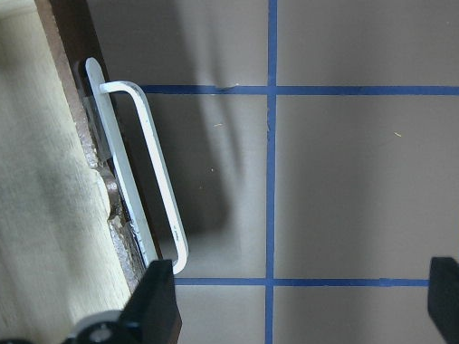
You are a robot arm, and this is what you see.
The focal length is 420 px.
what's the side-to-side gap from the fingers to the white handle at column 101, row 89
14.3 cm to the left.
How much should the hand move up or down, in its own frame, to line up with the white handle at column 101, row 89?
6.1 cm up.
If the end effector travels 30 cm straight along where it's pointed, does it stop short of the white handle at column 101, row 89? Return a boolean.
false
